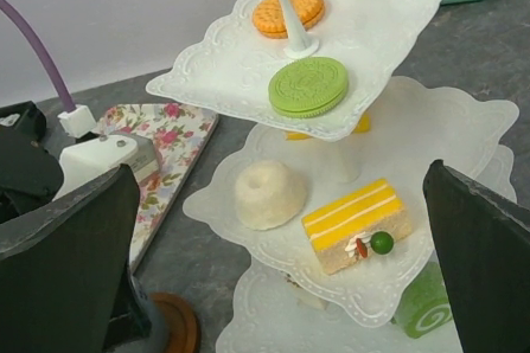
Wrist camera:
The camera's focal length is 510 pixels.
**How much lateral travel brings the tool tip in line with the orange cookie near (307, 1) (cm)? Answer in a sentence.**
Lining my fingers up with the orange cookie near (307, 1) takes a sideways move of 1.6 cm right.

**Would moving the gripper 5 cm in its pointing direction leave it still before the green cookie near (307, 88)? Answer yes or no.**
yes

**You're trying to reach the green cookie near (307, 88). Move left or right? Answer in a sentence.**
To line up with the green cookie near (307, 88), the gripper must shift right.

**How far is it, along the gripper's heading, from the fingertips to the orange cookie near (307, 1) (cm)? Answer in a sentence.**
Depth-wise, along the approach, the orange cookie near (307, 1) lies in front of the fingers by 19.1 cm.

